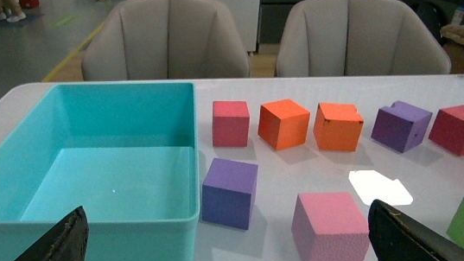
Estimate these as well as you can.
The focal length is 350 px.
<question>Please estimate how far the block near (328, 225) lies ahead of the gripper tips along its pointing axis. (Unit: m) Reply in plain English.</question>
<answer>Counting only the direction the gripper points, the block near (328, 225) is ahead of the jaw tips by 0.174 meters.</answer>
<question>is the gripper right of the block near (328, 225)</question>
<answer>no</answer>
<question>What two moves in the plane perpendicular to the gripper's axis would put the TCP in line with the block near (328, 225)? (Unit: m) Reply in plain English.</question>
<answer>To line the gripper up with the block near (328, 225) in its own frame, it should move 0.134 meters right and 0.186 meters down.</answer>
